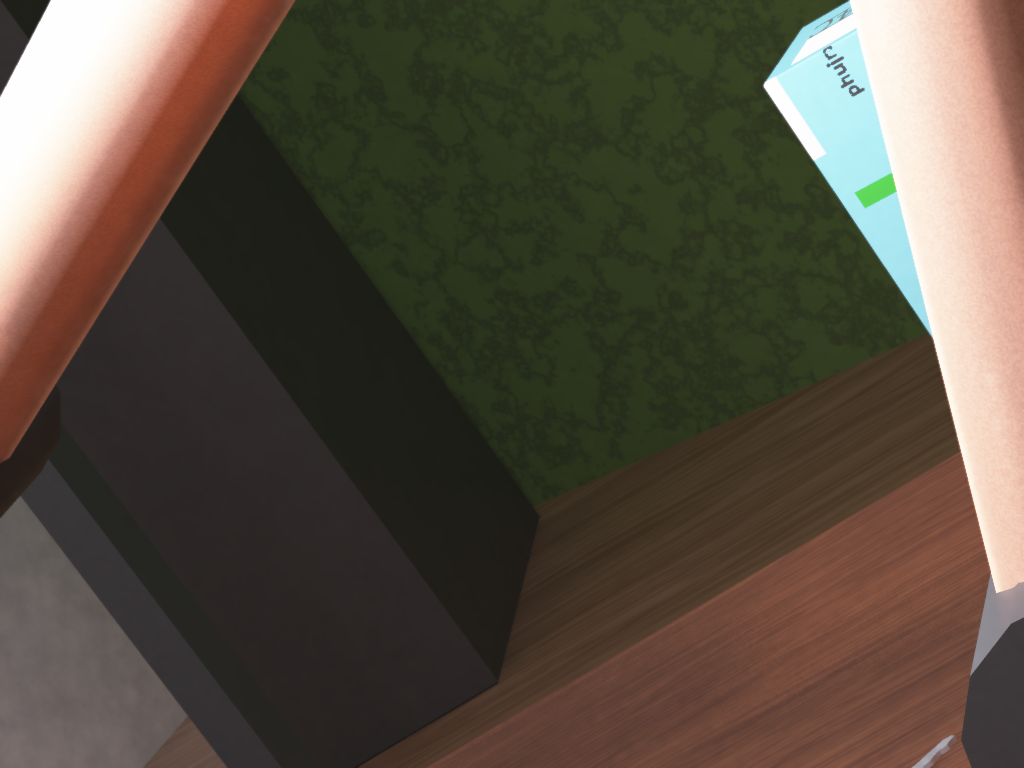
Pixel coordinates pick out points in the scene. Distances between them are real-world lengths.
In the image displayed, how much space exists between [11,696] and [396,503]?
0.87 m

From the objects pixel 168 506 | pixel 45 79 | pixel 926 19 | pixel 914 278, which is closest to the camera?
pixel 926 19

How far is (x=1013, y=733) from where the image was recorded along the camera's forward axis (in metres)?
0.62

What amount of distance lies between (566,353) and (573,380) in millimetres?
45

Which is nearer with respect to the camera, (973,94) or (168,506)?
(973,94)

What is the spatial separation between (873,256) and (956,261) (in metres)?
3.40

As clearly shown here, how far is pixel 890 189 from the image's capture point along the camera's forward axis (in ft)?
3.59

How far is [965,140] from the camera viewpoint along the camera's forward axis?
583 millimetres

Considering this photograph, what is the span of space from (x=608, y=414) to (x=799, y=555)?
297.8 cm

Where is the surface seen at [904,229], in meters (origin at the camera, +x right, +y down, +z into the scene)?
(0.145, -0.057, 1.101)

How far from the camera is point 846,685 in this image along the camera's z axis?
1170 mm

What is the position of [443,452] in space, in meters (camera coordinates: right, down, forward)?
(-0.095, 0.095, 4.150)

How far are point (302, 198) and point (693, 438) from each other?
653 millimetres

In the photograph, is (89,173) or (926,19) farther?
(89,173)

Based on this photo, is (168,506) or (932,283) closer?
(932,283)

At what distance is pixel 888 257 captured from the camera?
110.8 cm

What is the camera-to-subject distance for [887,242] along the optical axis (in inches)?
43.52

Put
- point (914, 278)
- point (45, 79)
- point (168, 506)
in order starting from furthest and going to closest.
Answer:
1. point (168, 506)
2. point (914, 278)
3. point (45, 79)

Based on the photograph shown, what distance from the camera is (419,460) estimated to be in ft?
13.25

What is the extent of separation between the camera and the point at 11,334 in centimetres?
83.4

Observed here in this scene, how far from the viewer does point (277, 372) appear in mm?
3740

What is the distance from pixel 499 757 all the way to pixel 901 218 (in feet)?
1.21

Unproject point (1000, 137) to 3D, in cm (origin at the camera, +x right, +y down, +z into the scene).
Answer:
(9.5, -4.8, 58.0)
